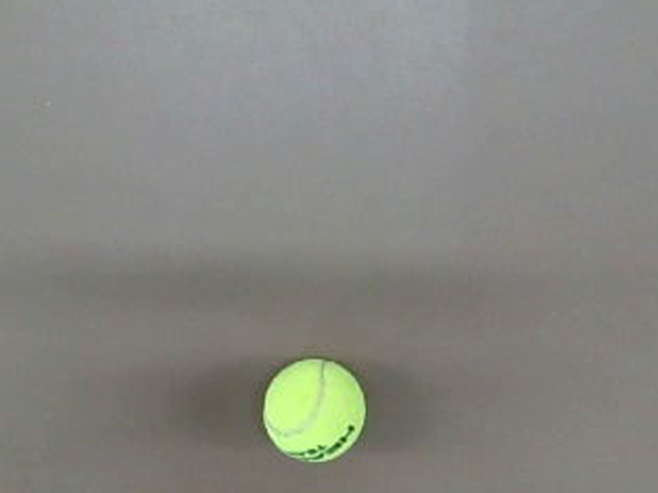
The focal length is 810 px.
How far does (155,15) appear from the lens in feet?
1.720

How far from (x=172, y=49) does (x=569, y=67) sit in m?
0.263

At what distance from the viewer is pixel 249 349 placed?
1.863 feet

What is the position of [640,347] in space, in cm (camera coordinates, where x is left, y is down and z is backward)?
(-22.0, 7.2, -57.8)

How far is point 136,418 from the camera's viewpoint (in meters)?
0.574

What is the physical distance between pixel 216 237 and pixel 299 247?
5.8 centimetres

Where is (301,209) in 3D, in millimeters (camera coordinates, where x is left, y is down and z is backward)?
(19, -25, -551)

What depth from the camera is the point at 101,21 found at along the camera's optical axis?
1.718 ft

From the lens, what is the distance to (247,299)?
1.840ft

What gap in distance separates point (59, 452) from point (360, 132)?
312 millimetres

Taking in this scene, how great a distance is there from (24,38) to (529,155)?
345 mm

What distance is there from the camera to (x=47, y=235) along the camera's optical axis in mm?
549

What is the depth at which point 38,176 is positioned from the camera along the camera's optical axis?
1.775 feet

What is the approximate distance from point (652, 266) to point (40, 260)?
1.390 feet

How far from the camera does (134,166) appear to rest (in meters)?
0.542

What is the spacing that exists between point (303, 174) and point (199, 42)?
0.363ft

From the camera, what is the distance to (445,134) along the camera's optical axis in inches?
21.49

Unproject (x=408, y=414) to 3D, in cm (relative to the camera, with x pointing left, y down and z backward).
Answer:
(-5.6, 12.0, -58.0)
